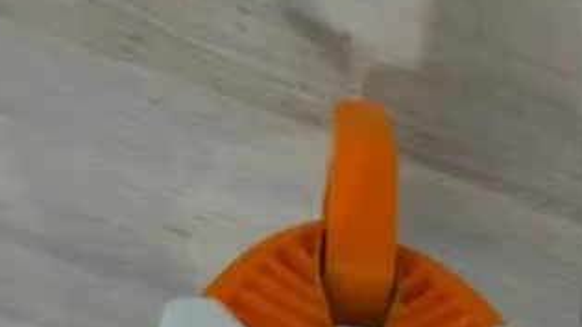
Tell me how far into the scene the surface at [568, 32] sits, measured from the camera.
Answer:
Roughly 11.1 inches
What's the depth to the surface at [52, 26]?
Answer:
Roughly 12.3 inches
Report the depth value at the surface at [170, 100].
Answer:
Roughly 12.5 inches
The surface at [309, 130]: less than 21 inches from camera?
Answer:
Yes
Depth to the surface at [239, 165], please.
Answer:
Roughly 12.7 inches
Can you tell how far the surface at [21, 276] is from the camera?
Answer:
Roughly 14.2 inches
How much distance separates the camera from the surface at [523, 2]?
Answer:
Roughly 11.1 inches
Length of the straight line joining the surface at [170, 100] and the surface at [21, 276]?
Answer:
Roughly 5.2 inches
